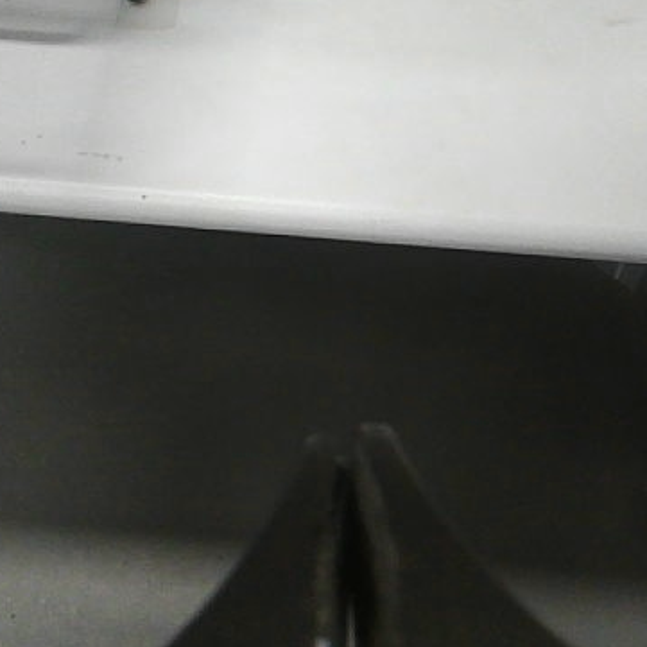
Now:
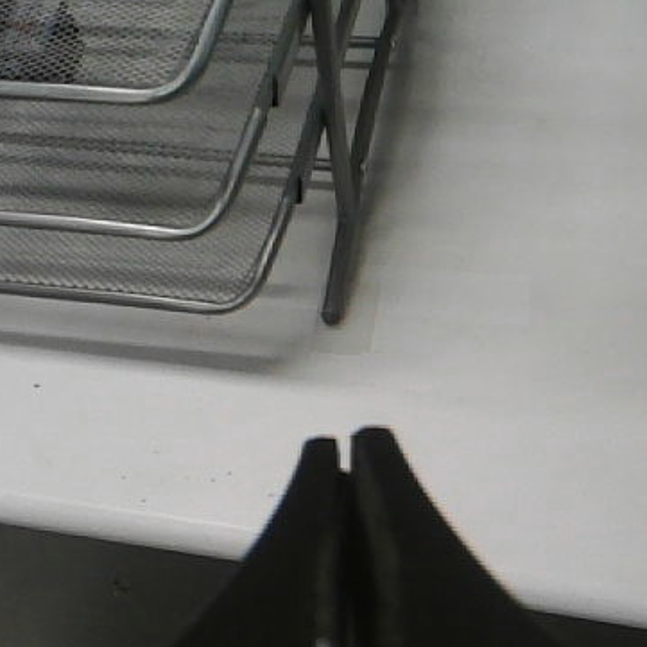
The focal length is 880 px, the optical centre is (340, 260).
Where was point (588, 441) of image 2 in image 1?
[377, 97]
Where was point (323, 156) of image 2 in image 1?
out of view
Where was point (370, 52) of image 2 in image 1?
out of view
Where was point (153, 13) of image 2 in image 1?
out of view
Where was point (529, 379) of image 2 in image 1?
[326, 47]
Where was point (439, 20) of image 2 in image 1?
out of view
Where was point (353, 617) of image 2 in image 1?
on the gripper
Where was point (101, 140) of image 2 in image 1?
out of view
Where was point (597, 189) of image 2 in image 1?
out of view
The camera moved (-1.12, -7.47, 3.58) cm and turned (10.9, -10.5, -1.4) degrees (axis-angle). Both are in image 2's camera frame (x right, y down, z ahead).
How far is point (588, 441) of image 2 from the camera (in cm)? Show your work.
In image 1: (377, 97)
Lens distortion: small
Corrected for the turn = (377, 97) rotated by (-10.9, 10.5, 1.4) degrees = (542, 268)
Disparity in y = 268 - 441 = -173 px
Pixels from centre = 268 - 260 = 8 px
Depth = (focal length × move down - pixels from centre × move ahead) / disparity = (880 × (-7.47) - 8 × 3.58) / (-173) = (-6573.6 - 28.64) / (-173) = -6602.24 / (-173) = 38.2 cm
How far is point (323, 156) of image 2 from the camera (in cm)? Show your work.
In image 1: out of view, so can't triangulate
Estimated depth ≈ 48.7 cm
